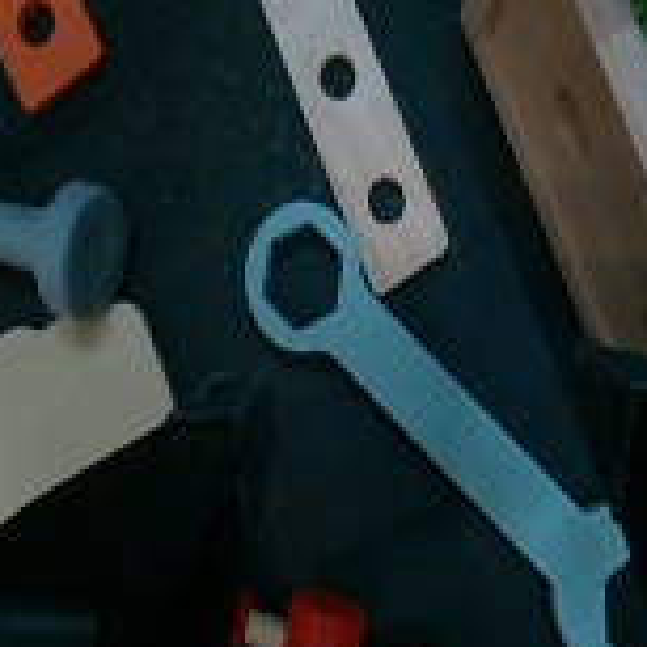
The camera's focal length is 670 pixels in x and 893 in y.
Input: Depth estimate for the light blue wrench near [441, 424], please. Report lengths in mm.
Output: 208mm
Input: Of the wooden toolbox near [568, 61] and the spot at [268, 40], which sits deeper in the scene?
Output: the spot at [268, 40]
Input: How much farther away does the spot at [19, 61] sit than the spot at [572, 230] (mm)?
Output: 33mm
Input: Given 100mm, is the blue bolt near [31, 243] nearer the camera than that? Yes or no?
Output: no
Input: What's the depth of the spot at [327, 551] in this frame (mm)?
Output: 213mm
